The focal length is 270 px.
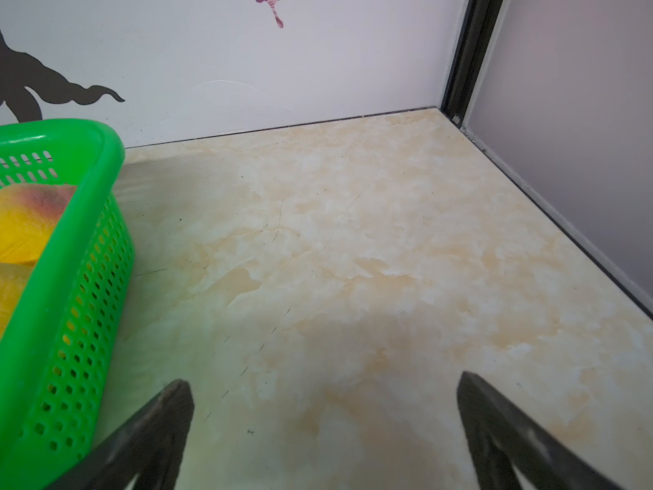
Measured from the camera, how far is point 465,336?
0.640ft

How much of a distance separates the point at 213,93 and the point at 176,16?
0.086m

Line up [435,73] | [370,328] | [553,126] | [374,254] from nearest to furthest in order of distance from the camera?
[370,328], [374,254], [553,126], [435,73]

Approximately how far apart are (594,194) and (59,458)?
44.8 centimetres

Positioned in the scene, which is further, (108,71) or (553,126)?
(108,71)

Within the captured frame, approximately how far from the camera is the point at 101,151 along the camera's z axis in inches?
7.47

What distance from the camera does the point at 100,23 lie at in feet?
1.037

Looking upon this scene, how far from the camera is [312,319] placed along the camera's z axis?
0.666 feet

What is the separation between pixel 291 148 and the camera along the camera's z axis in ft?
1.176

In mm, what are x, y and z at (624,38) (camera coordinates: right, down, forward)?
(262, -168, 238)

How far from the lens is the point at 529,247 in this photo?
0.245m

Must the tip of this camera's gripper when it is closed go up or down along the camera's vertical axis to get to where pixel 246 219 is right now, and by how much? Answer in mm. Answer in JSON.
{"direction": "up", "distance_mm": 72}

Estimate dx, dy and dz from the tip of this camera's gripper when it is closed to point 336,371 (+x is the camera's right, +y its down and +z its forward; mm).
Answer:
(7, 28, 83)

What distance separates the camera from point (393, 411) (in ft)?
0.544

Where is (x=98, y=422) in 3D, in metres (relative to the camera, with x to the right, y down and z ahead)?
(-0.134, 0.097, 0.162)

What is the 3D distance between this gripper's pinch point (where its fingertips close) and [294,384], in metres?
0.088

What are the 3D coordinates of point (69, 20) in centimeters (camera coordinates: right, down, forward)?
(-30.2, -24.6, 31.0)

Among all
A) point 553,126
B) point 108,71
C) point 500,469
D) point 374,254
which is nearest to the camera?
point 500,469

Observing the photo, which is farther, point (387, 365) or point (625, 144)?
point (625, 144)

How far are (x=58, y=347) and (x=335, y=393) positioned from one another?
0.487 ft

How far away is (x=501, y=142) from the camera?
0.379 metres

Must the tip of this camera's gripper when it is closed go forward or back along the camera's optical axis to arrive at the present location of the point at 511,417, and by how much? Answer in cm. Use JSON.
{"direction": "back", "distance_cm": 2.3}

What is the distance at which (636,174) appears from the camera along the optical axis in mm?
244

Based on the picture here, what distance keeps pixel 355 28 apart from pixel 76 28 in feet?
1.124

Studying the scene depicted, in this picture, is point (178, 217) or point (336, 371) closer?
point (336, 371)

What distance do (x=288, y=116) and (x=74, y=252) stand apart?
0.347 metres

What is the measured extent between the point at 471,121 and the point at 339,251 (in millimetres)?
333
